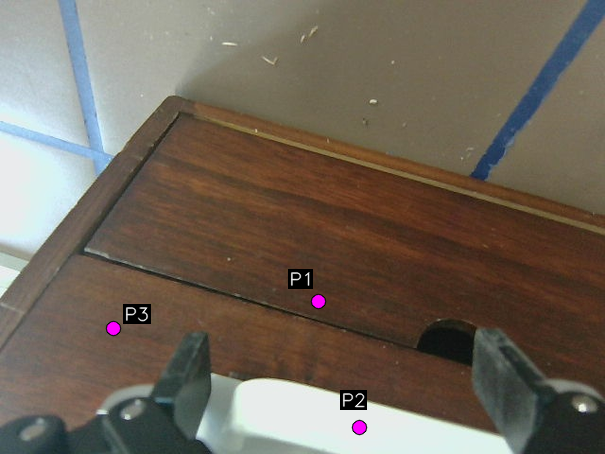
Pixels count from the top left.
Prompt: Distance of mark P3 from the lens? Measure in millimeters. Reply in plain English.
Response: Roughly 159 mm from the viewpoint.

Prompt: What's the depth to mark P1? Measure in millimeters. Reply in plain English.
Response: 181 mm, roughly.

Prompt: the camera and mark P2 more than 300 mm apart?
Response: No.

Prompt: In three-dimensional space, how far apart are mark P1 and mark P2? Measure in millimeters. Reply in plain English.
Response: 50 mm

